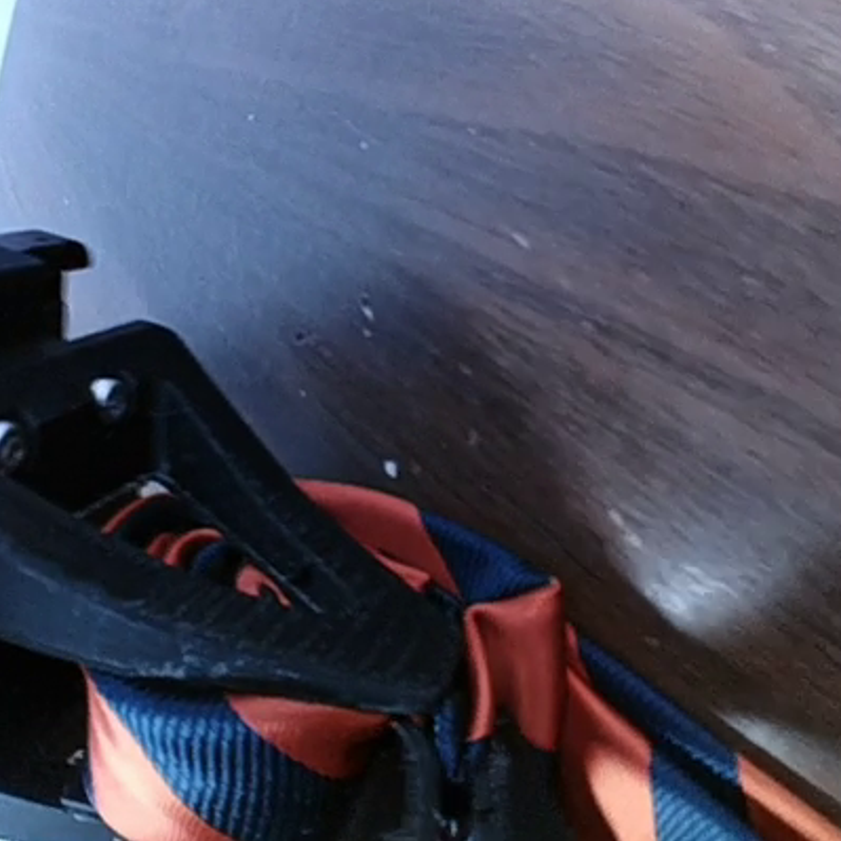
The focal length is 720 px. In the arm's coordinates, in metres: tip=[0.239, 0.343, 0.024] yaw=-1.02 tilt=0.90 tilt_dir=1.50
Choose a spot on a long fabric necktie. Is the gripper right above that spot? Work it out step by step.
Long fabric necktie: at (203, 776)
Going straight down, the gripper lands at: (515, 708)
Gap right in the picture: about -0.005 m
Gap up in the picture: about 0.004 m
Picture right, in the arm's axes = (cos(yaw), sin(yaw)) = (cos(-1.02), sin(-1.02)) = (0.523, -0.852)
Picture up, in the arm's axes = (-sin(yaw), cos(yaw)) = (0.852, 0.523)
Move = gap right * picture right + gap up * picture up = -0.005 * (0.523, -0.852) + 0.004 * (0.852, 0.523) = (0.001, 0.006) m
New position = tip + move = (0.239, 0.343) + (0.001, 0.006) = (0.240, 0.349) m
Length of the move = sqrt(0.001^2 + 0.006^2) = 0.006 m
Lined up (within 0.02 m)? 0.006 < 0.02, so yes
